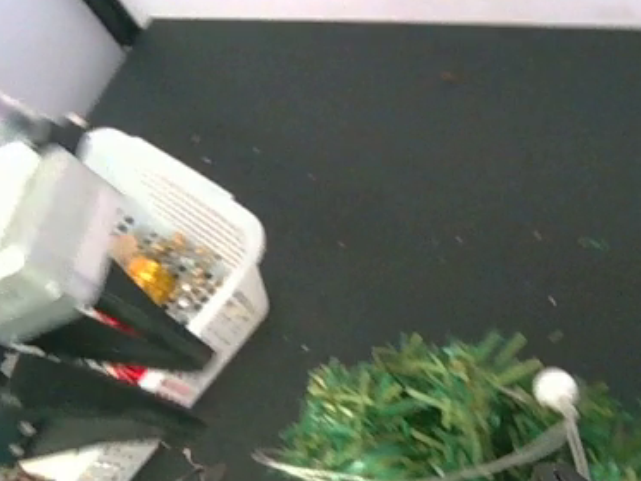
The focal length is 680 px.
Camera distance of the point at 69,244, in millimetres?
175 mm.
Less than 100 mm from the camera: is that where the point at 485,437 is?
No.
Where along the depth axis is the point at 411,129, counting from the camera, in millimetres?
641 mm.
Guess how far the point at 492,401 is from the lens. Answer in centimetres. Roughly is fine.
22 cm.
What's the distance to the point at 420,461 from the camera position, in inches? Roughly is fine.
9 in.
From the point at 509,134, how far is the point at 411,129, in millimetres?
95 mm.
